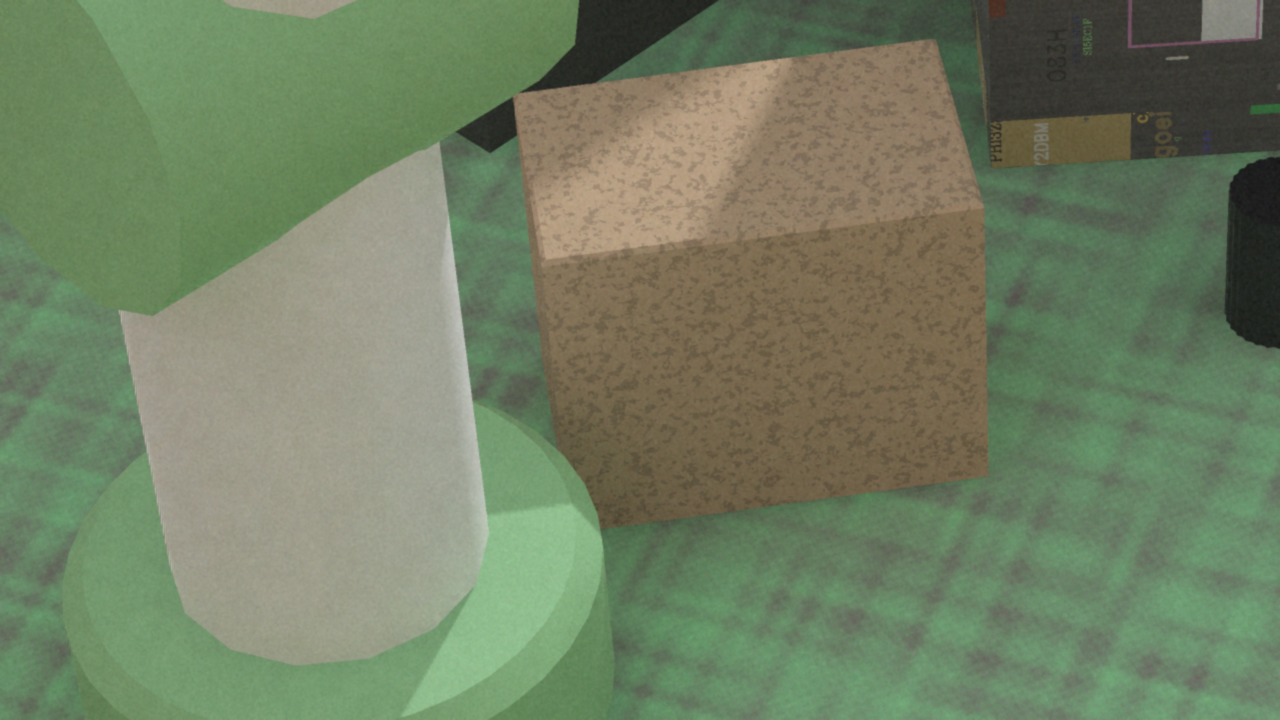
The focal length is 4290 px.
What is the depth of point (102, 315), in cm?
78.4
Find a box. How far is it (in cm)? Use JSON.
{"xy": [758, 282], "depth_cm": 70.1}
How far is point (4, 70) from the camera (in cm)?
59.5
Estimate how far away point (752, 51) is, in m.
0.828
